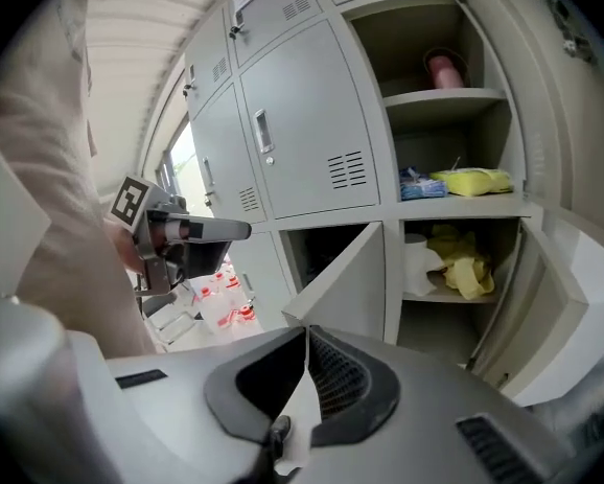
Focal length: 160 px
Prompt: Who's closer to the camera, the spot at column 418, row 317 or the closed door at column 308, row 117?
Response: The closed door at column 308, row 117

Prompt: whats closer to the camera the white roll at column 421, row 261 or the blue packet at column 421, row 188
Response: The blue packet

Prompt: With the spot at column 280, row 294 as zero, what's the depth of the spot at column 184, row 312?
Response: 1233mm

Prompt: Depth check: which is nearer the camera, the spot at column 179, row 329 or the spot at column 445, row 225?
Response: The spot at column 445, row 225

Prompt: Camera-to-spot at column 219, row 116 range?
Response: 385mm

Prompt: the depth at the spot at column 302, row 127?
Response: 288mm

